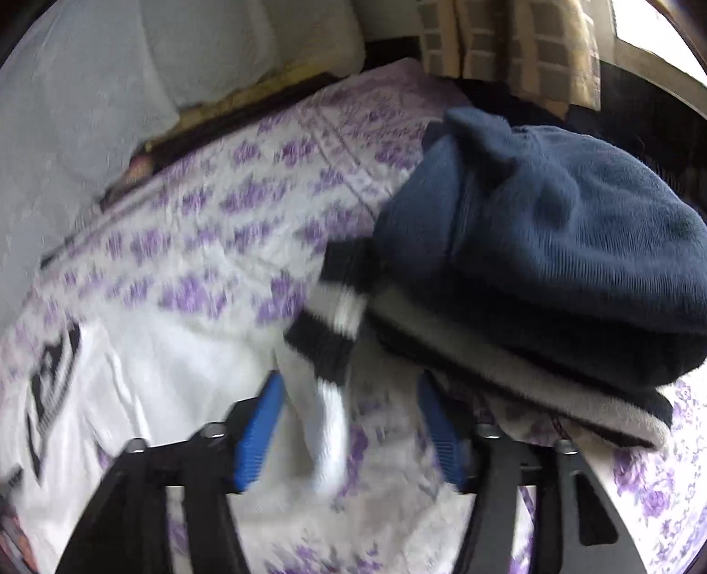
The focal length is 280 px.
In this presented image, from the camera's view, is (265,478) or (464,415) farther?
(265,478)

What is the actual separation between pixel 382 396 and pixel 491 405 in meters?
0.053

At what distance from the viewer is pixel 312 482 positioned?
0.336 ft

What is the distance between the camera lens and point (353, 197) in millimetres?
247

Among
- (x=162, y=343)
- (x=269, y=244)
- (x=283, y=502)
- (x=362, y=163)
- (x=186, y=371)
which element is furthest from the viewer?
(x=362, y=163)

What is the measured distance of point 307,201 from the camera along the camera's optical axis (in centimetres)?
26.0

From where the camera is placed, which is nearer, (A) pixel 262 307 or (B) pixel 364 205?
(A) pixel 262 307

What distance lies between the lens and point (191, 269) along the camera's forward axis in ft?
0.765

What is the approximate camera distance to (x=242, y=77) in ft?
1.367

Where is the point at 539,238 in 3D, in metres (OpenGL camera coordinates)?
(0.052, 0.014, -0.067)

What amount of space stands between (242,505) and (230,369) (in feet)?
0.266

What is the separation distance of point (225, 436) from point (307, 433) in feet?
0.190

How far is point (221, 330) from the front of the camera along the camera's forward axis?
6.94 inches

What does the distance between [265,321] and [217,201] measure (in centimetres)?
22.2

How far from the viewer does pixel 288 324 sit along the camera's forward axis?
0.167 meters

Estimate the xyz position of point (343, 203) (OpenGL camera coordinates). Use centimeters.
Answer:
(-0.9, 7.4, -24.3)

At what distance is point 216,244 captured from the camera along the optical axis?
0.251 metres

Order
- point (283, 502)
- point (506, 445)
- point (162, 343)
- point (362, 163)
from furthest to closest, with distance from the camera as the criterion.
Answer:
point (362, 163) → point (162, 343) → point (283, 502) → point (506, 445)

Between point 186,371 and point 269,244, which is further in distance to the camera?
point 269,244

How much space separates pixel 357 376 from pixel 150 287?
23.8 cm

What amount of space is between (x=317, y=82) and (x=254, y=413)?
0.640 m

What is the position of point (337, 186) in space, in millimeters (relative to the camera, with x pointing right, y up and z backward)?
(-16, 99, -267)

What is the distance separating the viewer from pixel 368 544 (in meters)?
0.078
